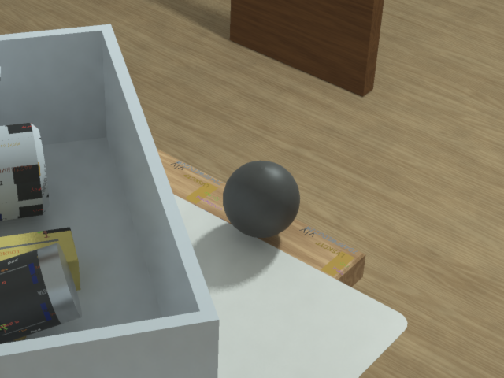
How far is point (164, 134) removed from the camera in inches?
94.53

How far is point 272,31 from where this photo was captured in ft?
8.640

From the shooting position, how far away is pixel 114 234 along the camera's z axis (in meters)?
0.949

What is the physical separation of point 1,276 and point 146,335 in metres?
0.151

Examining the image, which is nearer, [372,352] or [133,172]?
[372,352]

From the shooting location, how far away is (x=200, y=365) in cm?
72.1

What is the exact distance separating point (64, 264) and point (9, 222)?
0.536 feet

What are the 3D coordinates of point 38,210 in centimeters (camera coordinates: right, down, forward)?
(-18.1, 1.8, 93.5)

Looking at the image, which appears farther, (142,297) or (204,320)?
(142,297)

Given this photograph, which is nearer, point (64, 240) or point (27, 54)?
point (64, 240)

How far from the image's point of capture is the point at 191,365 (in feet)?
2.360

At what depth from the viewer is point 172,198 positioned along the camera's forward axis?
80.1 cm

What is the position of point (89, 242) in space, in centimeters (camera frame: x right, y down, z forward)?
(-13.9, 4.5, 94.0)

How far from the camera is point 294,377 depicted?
0.827m

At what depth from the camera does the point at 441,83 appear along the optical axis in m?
2.619

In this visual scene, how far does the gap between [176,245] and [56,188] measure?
273 millimetres

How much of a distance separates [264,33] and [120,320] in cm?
185.9
